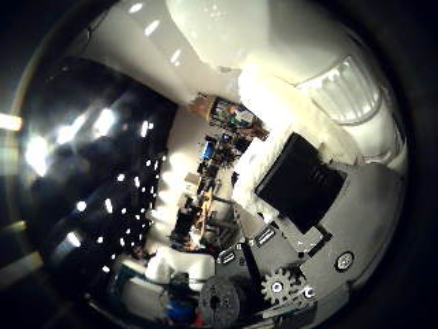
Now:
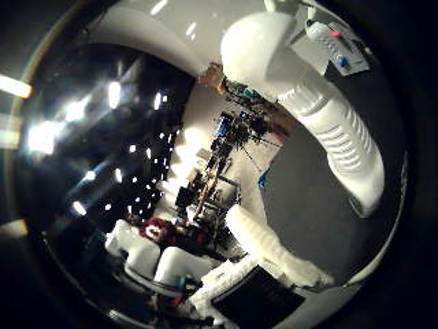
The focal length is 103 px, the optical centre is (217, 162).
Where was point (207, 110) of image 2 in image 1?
[190, 135]
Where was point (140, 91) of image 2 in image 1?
[127, 118]
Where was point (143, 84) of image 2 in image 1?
[132, 110]
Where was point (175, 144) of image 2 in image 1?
[162, 171]
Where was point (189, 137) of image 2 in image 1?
[175, 163]
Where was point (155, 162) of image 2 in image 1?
[143, 191]
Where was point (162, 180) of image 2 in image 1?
[151, 209]
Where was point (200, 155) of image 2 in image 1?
[188, 180]
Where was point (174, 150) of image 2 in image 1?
[161, 177]
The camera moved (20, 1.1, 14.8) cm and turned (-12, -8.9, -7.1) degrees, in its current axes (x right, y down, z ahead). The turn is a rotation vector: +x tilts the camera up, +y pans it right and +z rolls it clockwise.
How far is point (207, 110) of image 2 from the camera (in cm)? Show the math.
In image 1: (190, 135)
Lens distortion: small
With the camera's turn undone = (190, 135) rotated by (12, 8.9, 7.1) degrees = (210, 109)
Parallax in x = 210 − 207 = 3 px, too small to triangulate
Depth by eye ≈ 523.8 cm
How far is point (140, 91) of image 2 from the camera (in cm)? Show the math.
In image 1: (127, 118)
Lens distortion: too large to triangulate
Depth by eye ≈ 243.6 cm
